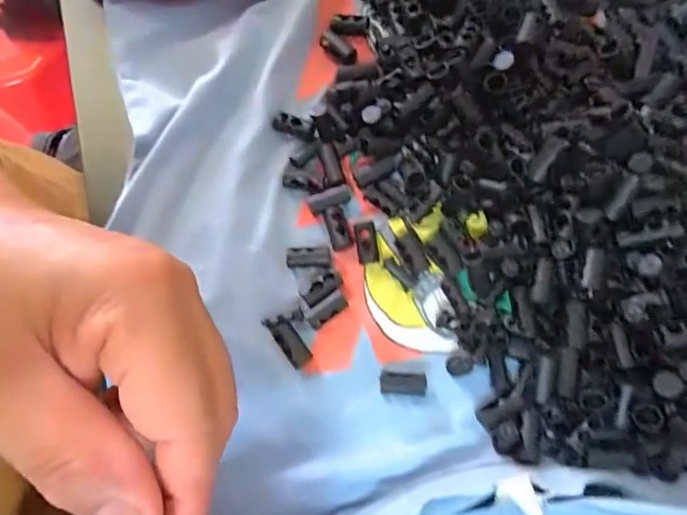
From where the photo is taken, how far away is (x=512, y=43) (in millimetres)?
207

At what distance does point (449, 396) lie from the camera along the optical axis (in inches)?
7.53

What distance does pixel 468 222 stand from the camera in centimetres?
20.8

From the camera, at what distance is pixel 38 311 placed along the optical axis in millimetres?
115

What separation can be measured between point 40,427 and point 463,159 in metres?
0.17

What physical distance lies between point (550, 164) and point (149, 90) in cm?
17.8

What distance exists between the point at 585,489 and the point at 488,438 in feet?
0.12

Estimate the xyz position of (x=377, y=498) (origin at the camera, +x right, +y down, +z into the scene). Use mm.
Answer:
(13, 92, 182)

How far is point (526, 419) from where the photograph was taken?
183mm

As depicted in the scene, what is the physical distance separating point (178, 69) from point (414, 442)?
194 millimetres

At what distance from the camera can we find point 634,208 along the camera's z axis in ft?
0.60

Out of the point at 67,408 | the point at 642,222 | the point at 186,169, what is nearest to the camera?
the point at 67,408

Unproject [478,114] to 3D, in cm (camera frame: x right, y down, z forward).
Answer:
(5.6, -6.0, 19.9)

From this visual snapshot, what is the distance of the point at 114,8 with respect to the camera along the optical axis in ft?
0.75

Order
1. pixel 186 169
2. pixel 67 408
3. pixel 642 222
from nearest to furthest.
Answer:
pixel 67 408
pixel 642 222
pixel 186 169

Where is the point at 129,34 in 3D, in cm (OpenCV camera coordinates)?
(-10.2, -10.6, 22.7)

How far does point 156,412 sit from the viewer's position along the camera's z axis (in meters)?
0.12

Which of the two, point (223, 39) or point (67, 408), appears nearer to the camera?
point (67, 408)

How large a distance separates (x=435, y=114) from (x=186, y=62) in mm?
118

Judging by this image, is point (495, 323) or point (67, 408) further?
point (495, 323)

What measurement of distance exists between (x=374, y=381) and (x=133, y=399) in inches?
3.89

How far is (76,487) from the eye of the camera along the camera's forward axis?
0.12m

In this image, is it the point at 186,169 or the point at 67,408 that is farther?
the point at 186,169
